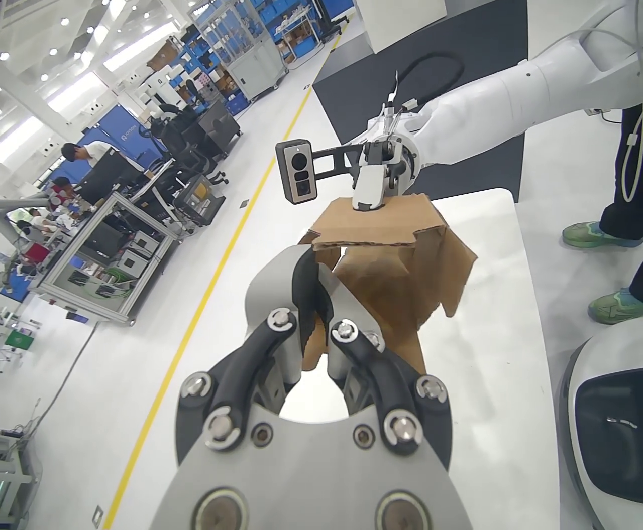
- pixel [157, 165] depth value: 134.5 in
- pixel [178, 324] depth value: 84.1 in
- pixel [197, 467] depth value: 2.2 in
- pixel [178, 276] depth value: 103.4 in
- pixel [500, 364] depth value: 14.9 in
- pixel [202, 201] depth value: 115.4 in
